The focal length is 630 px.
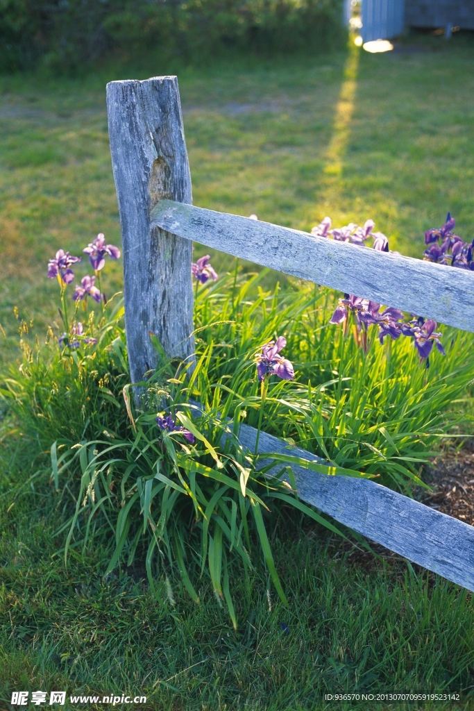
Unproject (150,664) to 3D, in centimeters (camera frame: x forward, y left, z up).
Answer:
(203, 28, -99)

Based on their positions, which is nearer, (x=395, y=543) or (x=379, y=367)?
(x=395, y=543)

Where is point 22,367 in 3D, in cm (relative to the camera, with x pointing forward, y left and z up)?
(275, 93, -5)

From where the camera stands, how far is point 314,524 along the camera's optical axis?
2.49 meters

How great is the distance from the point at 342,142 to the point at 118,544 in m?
5.80

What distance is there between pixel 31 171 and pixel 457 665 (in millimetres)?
5809

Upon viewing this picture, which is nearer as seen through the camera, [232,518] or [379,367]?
[232,518]

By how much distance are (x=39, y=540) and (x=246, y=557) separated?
0.85m

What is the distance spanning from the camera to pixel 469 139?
675 centimetres

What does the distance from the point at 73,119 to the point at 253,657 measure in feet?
23.8

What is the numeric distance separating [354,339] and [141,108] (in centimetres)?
126

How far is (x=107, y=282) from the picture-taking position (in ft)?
14.8

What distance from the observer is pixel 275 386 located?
239cm

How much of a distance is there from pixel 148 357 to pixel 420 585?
125 cm

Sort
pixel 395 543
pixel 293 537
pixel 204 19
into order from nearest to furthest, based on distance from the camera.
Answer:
pixel 395 543, pixel 293 537, pixel 204 19

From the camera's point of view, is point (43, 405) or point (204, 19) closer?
point (43, 405)

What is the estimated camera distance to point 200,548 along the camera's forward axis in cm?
237

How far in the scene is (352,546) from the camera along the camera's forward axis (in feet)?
8.00

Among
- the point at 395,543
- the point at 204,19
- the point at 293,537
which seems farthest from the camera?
the point at 204,19

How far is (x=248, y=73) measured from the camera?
959cm

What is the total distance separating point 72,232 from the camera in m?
5.11

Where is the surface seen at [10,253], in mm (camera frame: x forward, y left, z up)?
(4809, 1720, 776)

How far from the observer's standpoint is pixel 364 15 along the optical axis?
10812 mm
